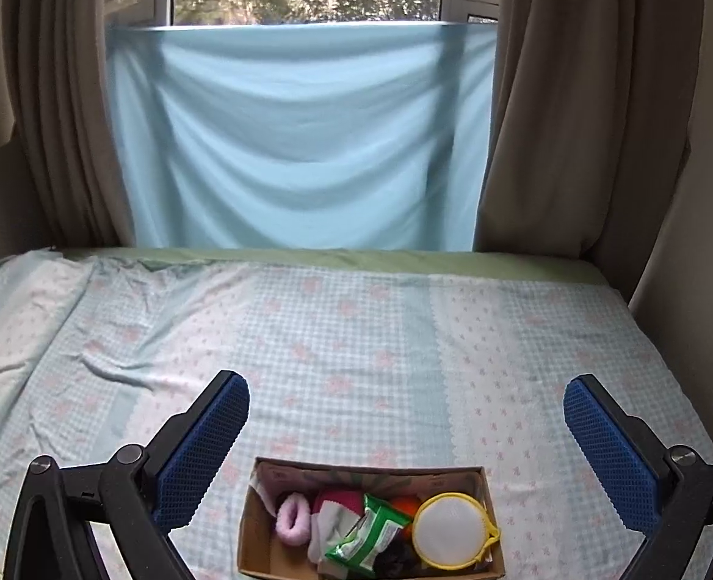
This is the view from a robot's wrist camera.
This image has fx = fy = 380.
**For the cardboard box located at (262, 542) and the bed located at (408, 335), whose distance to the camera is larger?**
the bed

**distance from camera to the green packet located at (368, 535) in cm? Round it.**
about 41 centimeters

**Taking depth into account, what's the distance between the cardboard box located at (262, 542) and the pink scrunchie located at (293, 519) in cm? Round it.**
about 6 centimeters

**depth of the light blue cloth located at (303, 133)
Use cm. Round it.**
about 107 centimeters

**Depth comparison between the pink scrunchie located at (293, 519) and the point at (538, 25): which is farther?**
the point at (538, 25)

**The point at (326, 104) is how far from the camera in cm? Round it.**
about 101 centimeters

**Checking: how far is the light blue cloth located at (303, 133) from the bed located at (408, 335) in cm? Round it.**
about 69 centimeters

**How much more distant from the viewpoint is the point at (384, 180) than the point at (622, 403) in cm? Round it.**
about 55 centimeters

